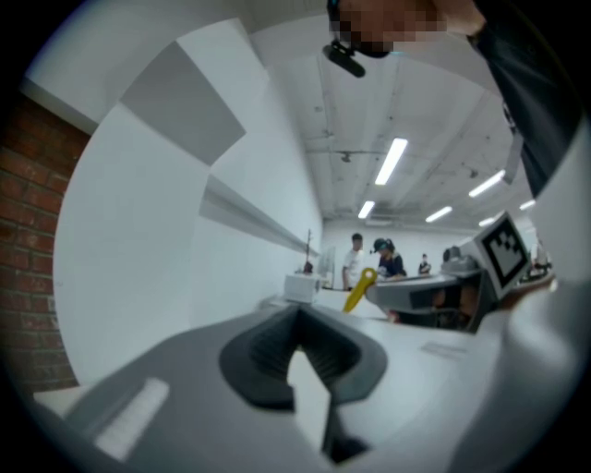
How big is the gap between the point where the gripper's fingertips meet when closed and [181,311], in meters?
0.527

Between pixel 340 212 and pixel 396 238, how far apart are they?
2570 millimetres

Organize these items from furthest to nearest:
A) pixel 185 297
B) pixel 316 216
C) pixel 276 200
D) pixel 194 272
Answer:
1. pixel 316 216
2. pixel 276 200
3. pixel 194 272
4. pixel 185 297

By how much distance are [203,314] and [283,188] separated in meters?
1.206

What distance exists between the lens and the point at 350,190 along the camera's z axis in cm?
377.5

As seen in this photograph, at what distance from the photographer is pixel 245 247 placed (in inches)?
40.06

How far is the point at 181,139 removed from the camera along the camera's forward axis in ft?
1.049

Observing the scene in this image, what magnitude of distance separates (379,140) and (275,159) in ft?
6.755

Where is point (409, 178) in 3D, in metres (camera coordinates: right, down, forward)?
(2.822, -1.475, 2.794)

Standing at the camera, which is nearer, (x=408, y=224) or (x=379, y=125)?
(x=379, y=125)

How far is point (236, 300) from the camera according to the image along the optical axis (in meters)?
0.919

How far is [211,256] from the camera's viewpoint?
2.308 feet

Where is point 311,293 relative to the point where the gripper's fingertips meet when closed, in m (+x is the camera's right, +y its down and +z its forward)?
(0.122, 0.454, 1.093)

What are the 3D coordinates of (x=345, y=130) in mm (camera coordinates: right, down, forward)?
(795, -1748, 1887)

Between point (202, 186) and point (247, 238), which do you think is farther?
point (247, 238)

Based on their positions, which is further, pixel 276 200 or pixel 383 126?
pixel 383 126

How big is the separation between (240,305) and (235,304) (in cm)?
6.6

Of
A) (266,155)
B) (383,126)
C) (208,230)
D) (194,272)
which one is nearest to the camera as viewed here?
(194,272)

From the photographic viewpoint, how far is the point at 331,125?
1.737 metres

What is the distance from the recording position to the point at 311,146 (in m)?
2.136

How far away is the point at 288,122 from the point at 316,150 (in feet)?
3.277

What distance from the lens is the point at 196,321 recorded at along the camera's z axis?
1.891 ft

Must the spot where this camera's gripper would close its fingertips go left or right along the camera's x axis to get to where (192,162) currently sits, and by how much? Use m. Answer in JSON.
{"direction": "left", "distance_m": 0.382}

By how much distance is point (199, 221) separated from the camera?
0.626 meters

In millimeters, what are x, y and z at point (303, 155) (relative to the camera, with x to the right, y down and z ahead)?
(98, -1317, 2054)

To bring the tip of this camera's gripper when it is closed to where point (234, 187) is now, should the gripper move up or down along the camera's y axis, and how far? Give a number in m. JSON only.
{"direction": "up", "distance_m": 0.312}

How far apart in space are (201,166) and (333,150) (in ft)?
7.622
